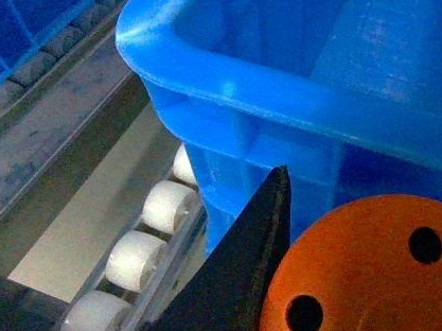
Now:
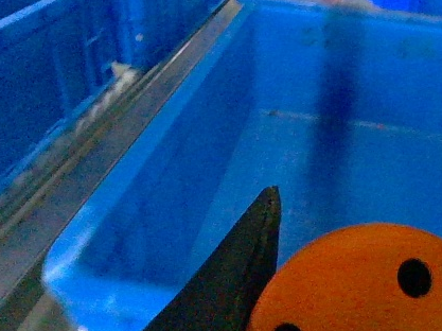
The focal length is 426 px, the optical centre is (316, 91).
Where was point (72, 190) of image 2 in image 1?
hidden
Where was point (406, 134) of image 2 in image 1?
out of view
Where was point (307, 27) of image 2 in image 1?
out of view
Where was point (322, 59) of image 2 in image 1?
out of view
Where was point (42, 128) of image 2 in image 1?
out of view
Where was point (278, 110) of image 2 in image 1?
out of view
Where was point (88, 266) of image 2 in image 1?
[186, 45]
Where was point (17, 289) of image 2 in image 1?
[111, 100]
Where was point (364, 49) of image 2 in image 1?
out of view
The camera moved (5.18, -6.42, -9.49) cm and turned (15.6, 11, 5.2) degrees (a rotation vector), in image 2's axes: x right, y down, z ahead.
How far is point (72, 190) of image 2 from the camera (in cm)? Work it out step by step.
Match in image 1: hidden, so can't triangulate
Depth by eye ≈ 44.4 cm
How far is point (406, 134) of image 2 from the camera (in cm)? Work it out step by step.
Match in image 1: out of view, so can't triangulate
Depth by eye ≈ 60.9 cm
